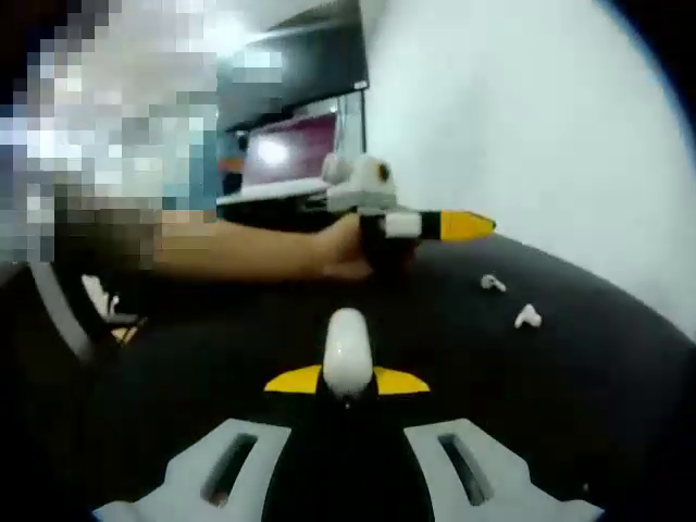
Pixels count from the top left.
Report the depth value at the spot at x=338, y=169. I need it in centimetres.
25 centimetres

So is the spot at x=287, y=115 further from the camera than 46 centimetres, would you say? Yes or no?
Yes

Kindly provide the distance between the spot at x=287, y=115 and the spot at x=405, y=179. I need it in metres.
0.86 metres

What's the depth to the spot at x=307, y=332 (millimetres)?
174 millimetres

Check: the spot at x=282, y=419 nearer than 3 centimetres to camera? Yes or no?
No

